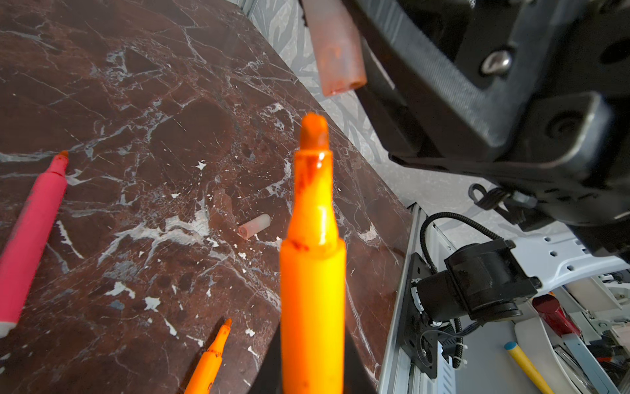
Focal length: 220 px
Does the camera see the orange pen at x=312, y=273 at a greater distance than the cap at x=337, y=50?

no

Where along the depth axis is pixel x=192, y=257, counting from the camera? Tell me briefly.

The camera is 0.202 metres from pixel x=192, y=257.

Compare the depth of pixel x=67, y=114 and pixel x=437, y=345; which is closer to the camera? Tell me briefly.

Going with pixel x=67, y=114.

From where this photo was taken, how far away is pixel x=468, y=310? Tell me briefly.

Roughly 0.296 metres from the viewpoint.

